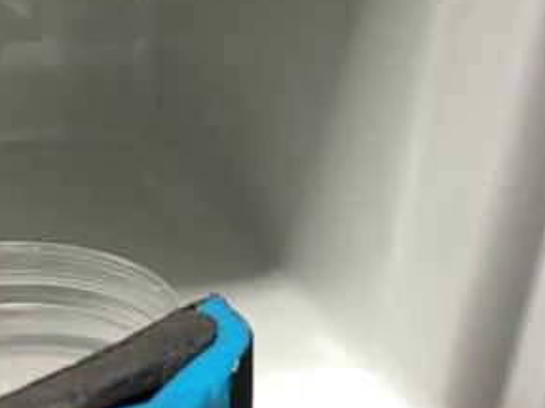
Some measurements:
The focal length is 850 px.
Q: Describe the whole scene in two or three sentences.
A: A clear, round, ringed container sits at the left, partly cut off by the edge of the photo. A blue and dark grey gripper part reaches in from the bottom. The background is made of plain grey and whitish surfaces, with a bright patch near the bottom.
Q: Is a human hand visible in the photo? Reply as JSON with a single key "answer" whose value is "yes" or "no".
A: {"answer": "no"}
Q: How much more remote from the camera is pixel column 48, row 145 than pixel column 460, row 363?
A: Approximately 205 mm
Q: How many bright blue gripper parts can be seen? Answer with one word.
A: One
